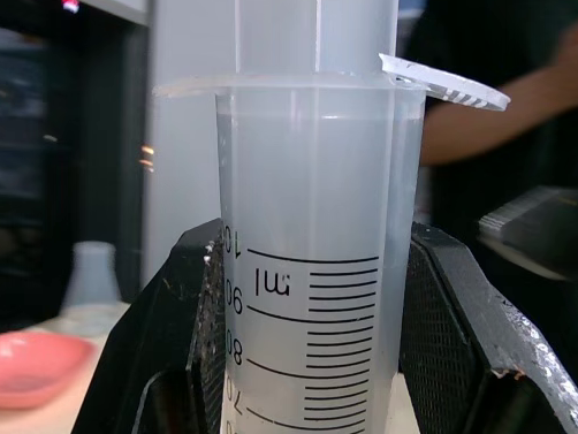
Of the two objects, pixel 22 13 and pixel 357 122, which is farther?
pixel 22 13

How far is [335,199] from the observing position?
7.4 cm

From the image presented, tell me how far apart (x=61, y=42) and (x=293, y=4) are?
3.343 ft

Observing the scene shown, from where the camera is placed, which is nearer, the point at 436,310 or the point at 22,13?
the point at 436,310

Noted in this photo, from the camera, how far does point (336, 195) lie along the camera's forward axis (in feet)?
0.242

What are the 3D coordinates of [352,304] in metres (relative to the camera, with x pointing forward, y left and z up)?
(0.078, -0.011, -0.015)

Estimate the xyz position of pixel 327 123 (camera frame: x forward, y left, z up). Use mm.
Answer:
(71, -6, 15)

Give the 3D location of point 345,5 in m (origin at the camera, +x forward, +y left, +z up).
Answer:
(0.073, -0.009, 0.034)

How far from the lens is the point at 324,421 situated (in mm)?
83

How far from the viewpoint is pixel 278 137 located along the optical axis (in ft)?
0.238

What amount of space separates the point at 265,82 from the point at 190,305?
37 mm

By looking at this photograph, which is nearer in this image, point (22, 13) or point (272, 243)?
point (272, 243)

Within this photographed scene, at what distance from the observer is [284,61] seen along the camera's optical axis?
75 millimetres

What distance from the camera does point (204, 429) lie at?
65 millimetres

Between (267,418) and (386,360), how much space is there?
0.94 inches

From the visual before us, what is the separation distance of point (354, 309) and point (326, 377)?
1.3 cm

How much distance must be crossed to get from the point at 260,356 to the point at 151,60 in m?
0.892

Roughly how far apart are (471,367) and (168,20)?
3.036ft

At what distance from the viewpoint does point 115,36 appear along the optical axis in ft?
3.034

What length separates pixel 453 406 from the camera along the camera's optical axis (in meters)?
0.068

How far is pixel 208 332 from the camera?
7.3 cm
